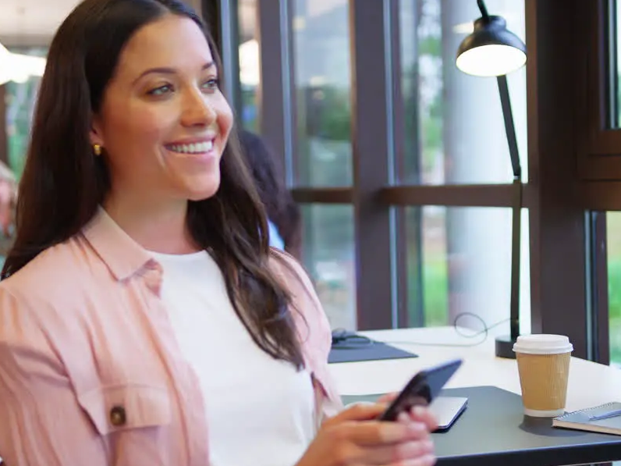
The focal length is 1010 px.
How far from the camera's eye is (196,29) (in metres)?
1.44

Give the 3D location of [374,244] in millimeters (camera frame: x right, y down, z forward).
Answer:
(246, 45, 3920)

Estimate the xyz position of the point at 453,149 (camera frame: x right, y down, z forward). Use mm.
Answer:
(489, -285, 3459)

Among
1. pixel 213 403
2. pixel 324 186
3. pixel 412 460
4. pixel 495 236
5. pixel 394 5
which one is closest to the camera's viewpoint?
pixel 412 460

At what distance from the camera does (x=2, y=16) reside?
871 centimetres

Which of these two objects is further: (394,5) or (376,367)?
(394,5)

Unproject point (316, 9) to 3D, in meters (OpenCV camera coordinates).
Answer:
(0.03, -1.04, 4.73)

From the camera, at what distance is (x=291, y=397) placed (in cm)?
138

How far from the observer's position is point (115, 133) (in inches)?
54.3

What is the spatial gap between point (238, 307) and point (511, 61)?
1.09 meters

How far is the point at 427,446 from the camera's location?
1115mm

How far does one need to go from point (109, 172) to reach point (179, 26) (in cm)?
23

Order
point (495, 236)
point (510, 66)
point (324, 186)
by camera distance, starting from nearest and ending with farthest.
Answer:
point (510, 66), point (495, 236), point (324, 186)

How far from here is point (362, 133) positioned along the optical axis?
384cm

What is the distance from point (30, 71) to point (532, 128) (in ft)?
11.4

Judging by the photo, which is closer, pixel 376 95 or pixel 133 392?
pixel 133 392

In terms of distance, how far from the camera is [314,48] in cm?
481

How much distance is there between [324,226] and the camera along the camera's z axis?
4882 mm

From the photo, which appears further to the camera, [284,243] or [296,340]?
[284,243]

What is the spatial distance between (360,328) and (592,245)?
168 cm

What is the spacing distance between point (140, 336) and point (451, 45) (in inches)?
94.9

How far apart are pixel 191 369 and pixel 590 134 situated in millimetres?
1520

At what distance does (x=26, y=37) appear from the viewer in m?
9.58
